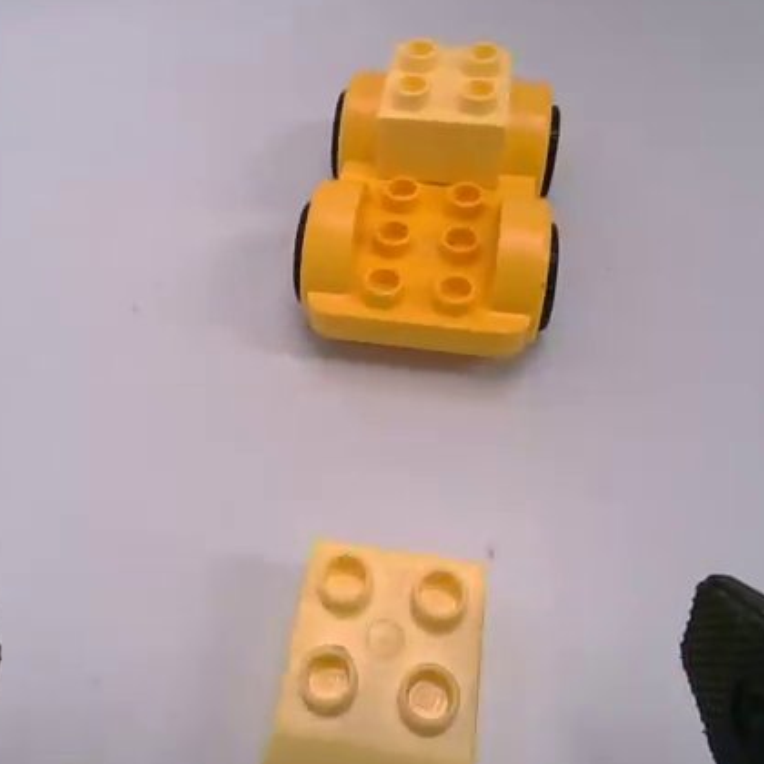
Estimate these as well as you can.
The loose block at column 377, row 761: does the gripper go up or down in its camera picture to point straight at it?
Down
